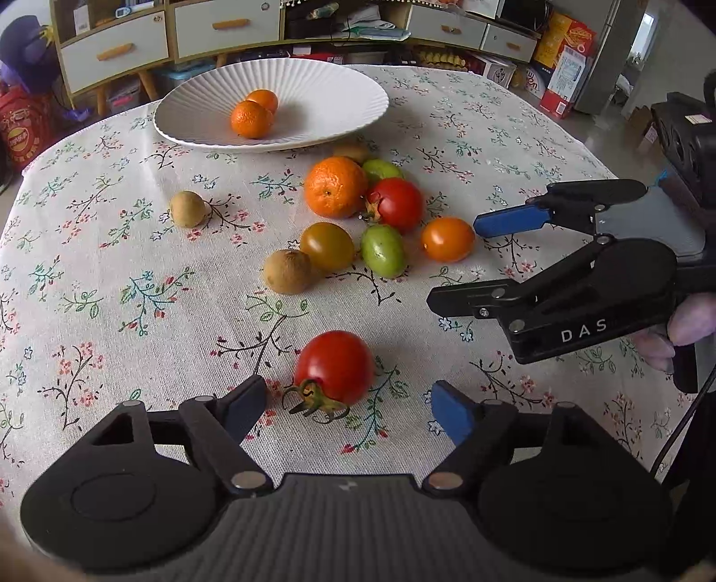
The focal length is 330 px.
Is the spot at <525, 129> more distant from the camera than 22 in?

Nope

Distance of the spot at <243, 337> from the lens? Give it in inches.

Roughly 6.7 in

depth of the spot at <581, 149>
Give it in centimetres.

Roughly 37.7 cm

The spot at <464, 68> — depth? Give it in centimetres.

Roughly 130.4 cm

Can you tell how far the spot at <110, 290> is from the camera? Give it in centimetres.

Roughly 17.2 cm

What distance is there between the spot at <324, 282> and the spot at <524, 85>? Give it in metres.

Roughly 2.206 m

